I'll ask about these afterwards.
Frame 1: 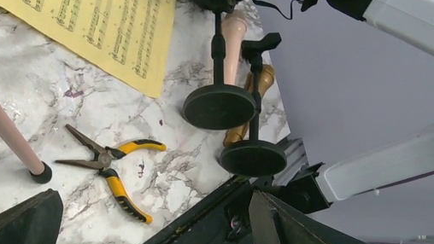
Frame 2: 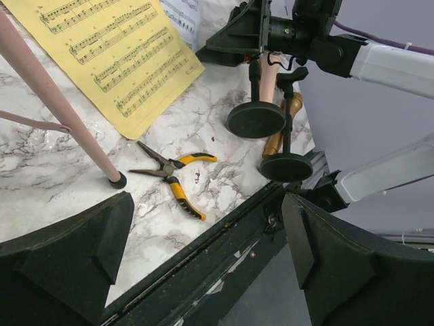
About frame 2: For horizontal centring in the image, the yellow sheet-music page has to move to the right.
